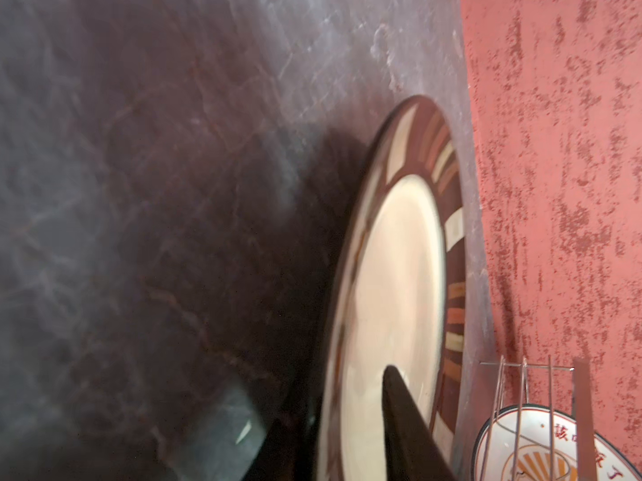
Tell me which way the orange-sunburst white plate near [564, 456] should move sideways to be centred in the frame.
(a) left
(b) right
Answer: (a)
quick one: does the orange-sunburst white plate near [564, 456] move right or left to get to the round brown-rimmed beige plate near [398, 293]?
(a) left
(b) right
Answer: (a)
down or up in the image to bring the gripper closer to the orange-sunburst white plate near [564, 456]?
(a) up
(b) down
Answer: (b)
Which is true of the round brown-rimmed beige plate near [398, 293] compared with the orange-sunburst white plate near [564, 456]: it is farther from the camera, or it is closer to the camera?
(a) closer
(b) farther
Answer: (a)
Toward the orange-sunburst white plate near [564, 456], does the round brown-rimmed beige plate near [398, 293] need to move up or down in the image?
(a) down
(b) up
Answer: (a)
